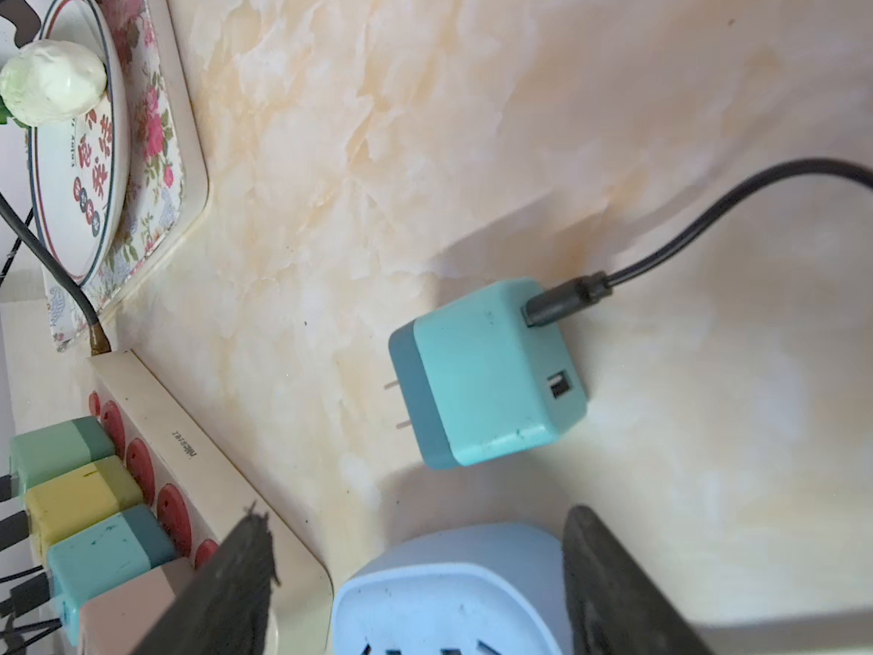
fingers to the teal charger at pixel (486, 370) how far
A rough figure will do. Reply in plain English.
From the fingertips, the distance to the teal charger at pixel (486, 370) comes to 2 in.
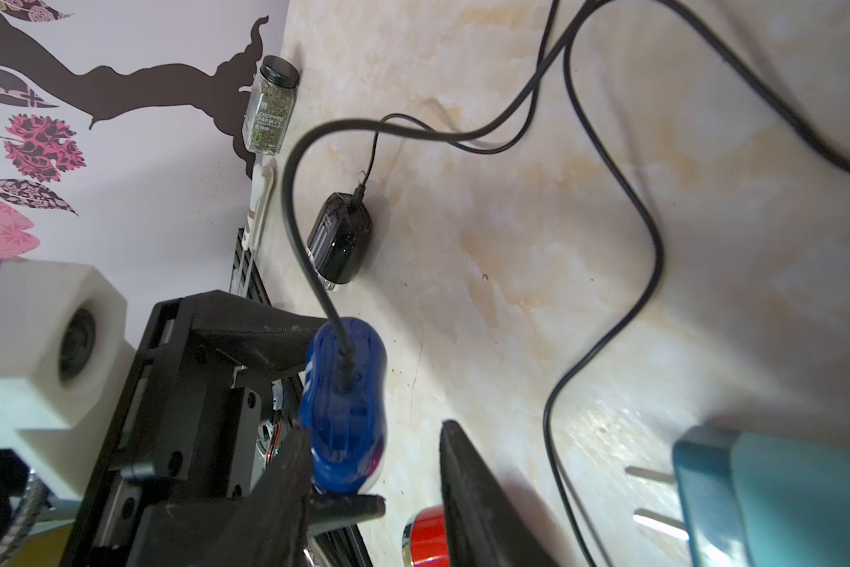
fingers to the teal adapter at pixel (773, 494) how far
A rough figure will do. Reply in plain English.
From the fingertips, the distance to the teal adapter at pixel (773, 494) comes to 4 in.
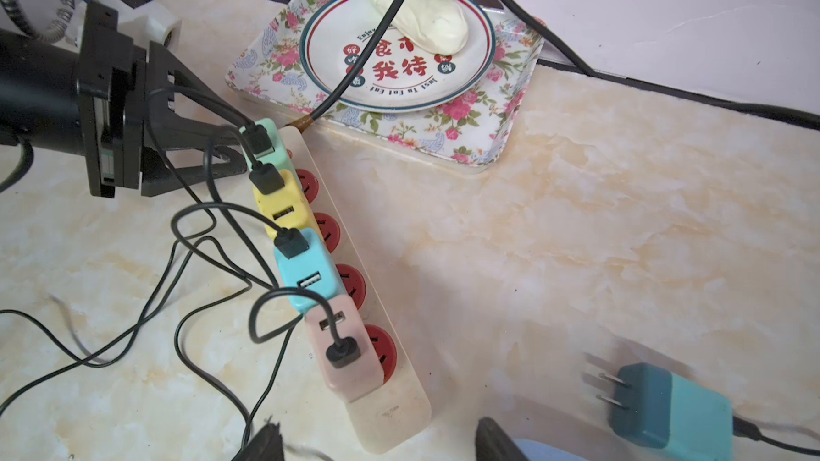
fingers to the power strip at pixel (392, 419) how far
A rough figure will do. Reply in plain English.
From the fingertips, the distance to the power strip at pixel (392, 419) comes to 3 in.
